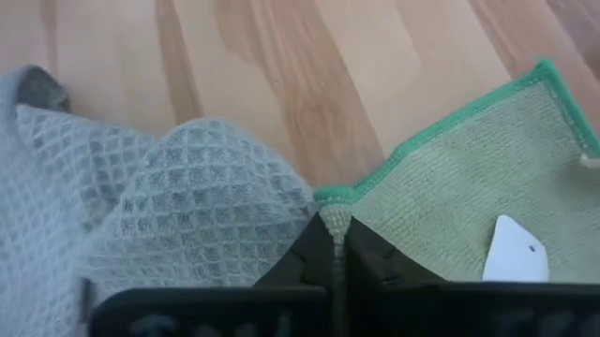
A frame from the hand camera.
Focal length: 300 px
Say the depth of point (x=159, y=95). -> 186 millimetres.
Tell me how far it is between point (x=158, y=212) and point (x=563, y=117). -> 192 millimetres.
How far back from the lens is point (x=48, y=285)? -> 137 millimetres.
